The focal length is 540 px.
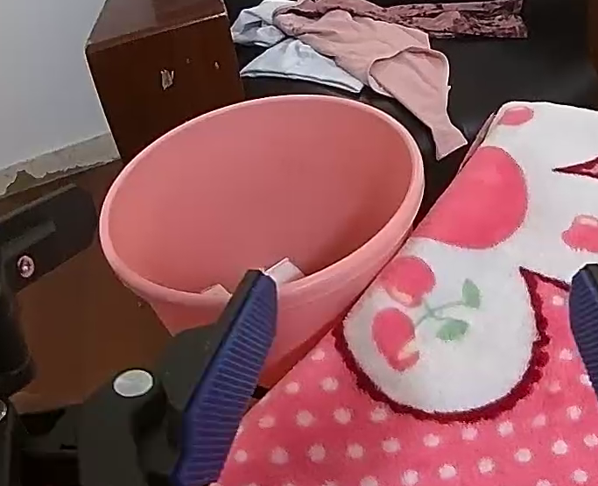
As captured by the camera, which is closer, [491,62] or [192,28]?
[192,28]

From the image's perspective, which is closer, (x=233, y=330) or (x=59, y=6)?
(x=233, y=330)

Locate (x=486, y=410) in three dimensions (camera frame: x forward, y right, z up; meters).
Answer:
(0.242, 0.085, -0.084)

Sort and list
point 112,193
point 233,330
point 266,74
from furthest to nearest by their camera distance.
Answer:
point 266,74
point 112,193
point 233,330

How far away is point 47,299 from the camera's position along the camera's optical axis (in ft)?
3.654

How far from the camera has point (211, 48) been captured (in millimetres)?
612

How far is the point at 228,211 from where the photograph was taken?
48.5 cm

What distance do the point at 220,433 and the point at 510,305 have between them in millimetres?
233

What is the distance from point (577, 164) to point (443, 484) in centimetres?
24.4

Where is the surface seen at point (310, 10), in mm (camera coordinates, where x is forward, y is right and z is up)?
(927, 10, 423)

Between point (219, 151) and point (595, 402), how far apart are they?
1.144 feet

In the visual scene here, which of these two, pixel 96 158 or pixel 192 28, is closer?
pixel 192 28

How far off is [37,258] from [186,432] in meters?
0.078

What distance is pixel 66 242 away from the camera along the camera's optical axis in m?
0.146

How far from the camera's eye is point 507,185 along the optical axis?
1.121 feet

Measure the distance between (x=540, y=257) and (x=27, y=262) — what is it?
0.898 ft

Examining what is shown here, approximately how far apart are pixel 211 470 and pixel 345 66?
2.524 ft

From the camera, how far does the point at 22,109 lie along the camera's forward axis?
4.455 ft

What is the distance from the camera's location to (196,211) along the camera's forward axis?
46.3 cm

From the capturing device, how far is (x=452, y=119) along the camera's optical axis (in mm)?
723

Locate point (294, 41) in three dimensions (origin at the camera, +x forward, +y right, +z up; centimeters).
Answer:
(88.0, -1.5, 34.0)

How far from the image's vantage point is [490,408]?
0.241 m

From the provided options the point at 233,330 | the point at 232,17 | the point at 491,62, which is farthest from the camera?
the point at 232,17
